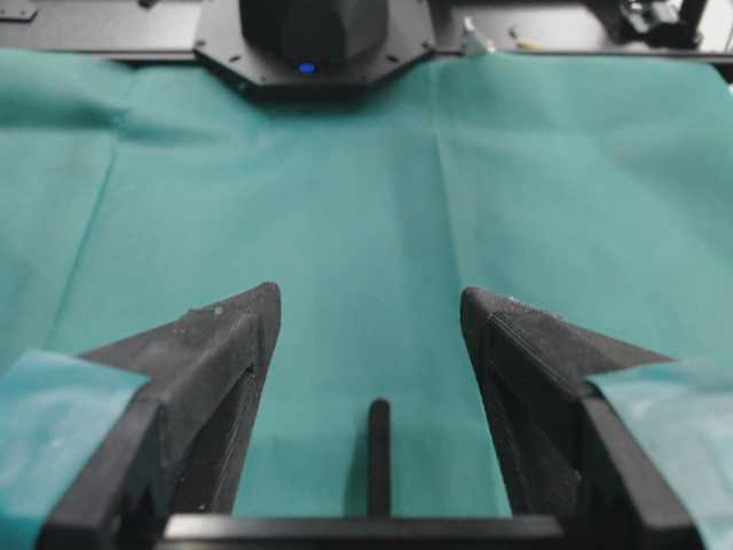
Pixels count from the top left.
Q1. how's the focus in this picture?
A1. it's a bit soft and blurry overall, but the main shapes are still easy to make out.

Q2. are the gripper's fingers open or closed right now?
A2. the gripper is open, with a wide gap between its two fingers.

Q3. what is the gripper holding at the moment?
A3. nothing, it's empty

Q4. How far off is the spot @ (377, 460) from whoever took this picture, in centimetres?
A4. 33.5 cm

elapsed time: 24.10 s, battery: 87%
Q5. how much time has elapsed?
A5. 24.10 s have elapsed.

